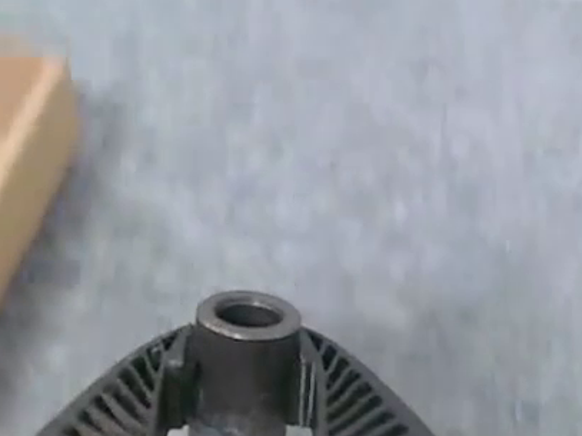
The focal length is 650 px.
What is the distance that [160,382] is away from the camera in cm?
10.6

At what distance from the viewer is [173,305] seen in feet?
0.833

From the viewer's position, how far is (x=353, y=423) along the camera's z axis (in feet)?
0.316

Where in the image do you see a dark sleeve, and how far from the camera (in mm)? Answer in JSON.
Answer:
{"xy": [239, 412], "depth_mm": 115}

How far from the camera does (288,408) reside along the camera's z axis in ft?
0.394

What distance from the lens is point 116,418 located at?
0.318 ft

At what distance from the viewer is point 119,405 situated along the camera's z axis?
0.328 ft

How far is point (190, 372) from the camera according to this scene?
0.115 metres

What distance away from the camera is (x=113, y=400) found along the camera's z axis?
10.0cm
